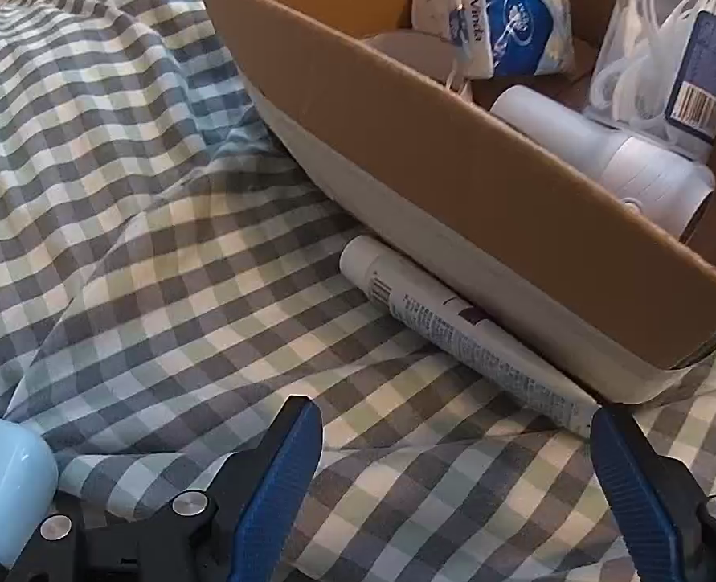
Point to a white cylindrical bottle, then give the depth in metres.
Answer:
(611, 155), 0.163 metres

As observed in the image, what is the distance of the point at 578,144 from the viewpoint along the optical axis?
0.175 m

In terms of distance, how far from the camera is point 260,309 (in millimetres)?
192

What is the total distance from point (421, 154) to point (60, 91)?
18.4 centimetres

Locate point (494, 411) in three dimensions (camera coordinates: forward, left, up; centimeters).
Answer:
(16.7, -4.7, -4.3)

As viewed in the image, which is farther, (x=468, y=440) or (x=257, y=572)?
(x=468, y=440)

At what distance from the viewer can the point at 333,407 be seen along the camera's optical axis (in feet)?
0.547

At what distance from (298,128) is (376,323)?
0.083 meters

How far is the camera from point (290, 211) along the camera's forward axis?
0.220 metres

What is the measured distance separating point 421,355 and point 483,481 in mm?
60

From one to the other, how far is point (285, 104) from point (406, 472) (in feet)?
0.429

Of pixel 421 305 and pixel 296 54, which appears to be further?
pixel 421 305

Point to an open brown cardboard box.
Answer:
[459, 155]

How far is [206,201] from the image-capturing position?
0.679 feet

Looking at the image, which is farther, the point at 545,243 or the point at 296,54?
the point at 296,54

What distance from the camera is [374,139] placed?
133 millimetres

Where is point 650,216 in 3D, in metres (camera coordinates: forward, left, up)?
(0.153, -0.103, 0.027)

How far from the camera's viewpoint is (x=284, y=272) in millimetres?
206

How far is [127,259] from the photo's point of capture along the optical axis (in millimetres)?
189
